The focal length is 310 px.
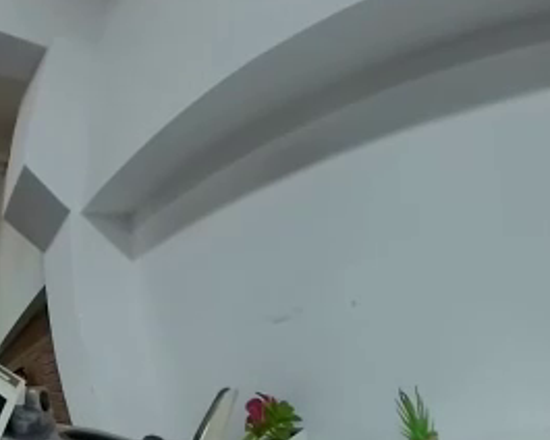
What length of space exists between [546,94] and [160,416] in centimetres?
128.2

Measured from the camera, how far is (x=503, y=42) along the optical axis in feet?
1.48

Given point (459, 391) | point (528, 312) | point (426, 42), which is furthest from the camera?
point (426, 42)

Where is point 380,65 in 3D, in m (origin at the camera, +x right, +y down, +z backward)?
(0.182, -0.311, -0.591)

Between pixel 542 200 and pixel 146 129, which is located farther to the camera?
pixel 146 129

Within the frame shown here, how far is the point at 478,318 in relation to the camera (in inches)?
15.72

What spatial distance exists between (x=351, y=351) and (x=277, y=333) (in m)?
0.18

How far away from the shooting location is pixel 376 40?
0.53 m

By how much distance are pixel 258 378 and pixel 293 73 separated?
2.082 feet

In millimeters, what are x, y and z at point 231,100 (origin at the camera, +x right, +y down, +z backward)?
(-95, -239, -679)

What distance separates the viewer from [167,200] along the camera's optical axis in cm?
98.3

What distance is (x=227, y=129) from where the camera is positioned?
775 millimetres

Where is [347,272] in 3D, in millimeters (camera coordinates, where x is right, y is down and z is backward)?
(129, 95, -568)

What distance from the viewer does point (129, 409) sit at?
882 mm

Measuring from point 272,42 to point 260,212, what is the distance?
337mm

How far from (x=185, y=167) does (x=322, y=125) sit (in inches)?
16.22

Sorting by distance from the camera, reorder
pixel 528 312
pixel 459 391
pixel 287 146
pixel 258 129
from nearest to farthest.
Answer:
pixel 528 312
pixel 459 391
pixel 287 146
pixel 258 129

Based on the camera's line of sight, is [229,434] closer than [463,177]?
No

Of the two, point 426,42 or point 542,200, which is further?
point 426,42

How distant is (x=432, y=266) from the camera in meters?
0.47

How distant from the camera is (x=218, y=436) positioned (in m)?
0.25

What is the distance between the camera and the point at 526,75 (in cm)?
41.5

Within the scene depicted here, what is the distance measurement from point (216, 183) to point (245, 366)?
442 millimetres
